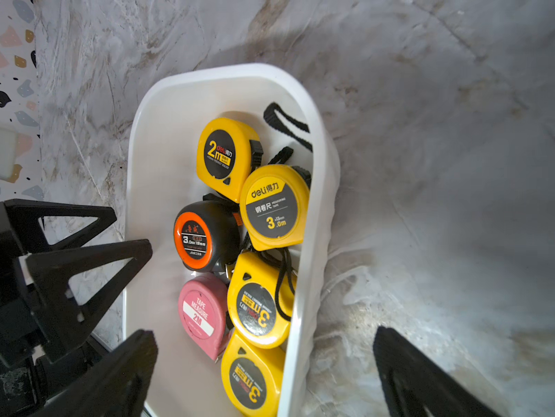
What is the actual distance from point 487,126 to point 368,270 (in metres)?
0.096

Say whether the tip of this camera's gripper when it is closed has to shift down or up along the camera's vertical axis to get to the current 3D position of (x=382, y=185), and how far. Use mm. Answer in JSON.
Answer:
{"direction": "up", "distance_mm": 63}

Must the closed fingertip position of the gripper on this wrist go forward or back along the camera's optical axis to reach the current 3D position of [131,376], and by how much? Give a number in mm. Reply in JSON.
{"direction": "back", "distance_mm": 17}

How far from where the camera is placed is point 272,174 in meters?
0.151

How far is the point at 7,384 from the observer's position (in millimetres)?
317

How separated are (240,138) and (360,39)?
0.319 ft

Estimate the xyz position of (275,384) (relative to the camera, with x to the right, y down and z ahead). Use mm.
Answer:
(-2, 114, 163)

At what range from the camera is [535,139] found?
116mm

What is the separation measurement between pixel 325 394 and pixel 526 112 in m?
0.201

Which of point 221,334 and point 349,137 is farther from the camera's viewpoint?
point 221,334

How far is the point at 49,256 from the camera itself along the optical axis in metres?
0.140

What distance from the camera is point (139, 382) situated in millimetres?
84

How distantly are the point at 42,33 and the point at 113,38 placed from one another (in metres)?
0.315

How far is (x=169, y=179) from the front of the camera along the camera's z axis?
0.209 meters

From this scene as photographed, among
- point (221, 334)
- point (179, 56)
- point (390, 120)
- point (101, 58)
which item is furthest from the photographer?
point (101, 58)

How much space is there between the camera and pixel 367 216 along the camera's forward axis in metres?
0.156

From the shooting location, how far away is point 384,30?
0.473 feet

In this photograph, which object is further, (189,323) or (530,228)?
(189,323)

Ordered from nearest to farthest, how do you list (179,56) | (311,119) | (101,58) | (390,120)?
(311,119)
(390,120)
(179,56)
(101,58)

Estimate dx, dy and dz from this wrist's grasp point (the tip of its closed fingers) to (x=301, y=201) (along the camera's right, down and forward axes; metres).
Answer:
(0.019, -0.054, 0.048)

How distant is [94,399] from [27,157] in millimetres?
735

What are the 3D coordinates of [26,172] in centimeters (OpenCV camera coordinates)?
(-60.1, -8.0, 52.6)

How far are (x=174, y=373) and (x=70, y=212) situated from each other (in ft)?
0.565

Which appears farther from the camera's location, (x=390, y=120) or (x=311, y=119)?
(x=390, y=120)

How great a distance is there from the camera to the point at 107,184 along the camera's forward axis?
34.1cm

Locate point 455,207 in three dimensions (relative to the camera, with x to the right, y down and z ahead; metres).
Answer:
(0.097, 0.000, 0.133)

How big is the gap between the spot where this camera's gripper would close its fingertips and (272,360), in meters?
0.091
